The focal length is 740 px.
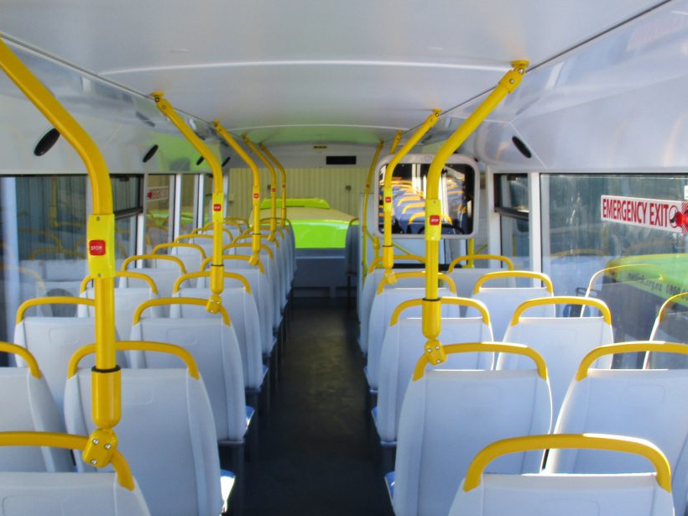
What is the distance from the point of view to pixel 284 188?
34.9ft

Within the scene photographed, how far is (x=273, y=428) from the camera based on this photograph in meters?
5.64

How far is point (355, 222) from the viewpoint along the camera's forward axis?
426 inches

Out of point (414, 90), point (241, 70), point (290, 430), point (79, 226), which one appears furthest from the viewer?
point (79, 226)

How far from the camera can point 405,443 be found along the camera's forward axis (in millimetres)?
2792

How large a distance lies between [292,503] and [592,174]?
10.5ft

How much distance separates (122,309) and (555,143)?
3.10 meters

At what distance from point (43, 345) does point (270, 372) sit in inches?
124

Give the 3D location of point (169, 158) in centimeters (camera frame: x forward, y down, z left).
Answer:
(790, -106, 188)

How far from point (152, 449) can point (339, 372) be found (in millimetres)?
4558

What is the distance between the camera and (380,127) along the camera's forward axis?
7.15 metres

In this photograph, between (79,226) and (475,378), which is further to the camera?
(79,226)

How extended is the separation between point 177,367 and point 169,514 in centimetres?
102

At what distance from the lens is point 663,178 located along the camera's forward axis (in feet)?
15.1

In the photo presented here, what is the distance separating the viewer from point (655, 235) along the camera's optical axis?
4727 millimetres

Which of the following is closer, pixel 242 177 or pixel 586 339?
pixel 586 339

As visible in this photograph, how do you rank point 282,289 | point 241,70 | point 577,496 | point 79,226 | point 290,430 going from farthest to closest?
point 282,289 → point 79,226 → point 290,430 → point 241,70 → point 577,496

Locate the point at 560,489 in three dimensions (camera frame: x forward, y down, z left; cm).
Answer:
(175, 53, -50)

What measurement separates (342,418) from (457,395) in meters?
3.19

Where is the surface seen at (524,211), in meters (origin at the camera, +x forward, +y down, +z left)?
(7.10, -0.43, -1.69)

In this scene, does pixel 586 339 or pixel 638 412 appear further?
pixel 586 339

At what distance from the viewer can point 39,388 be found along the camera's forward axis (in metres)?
2.84

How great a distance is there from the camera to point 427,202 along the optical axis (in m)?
3.29
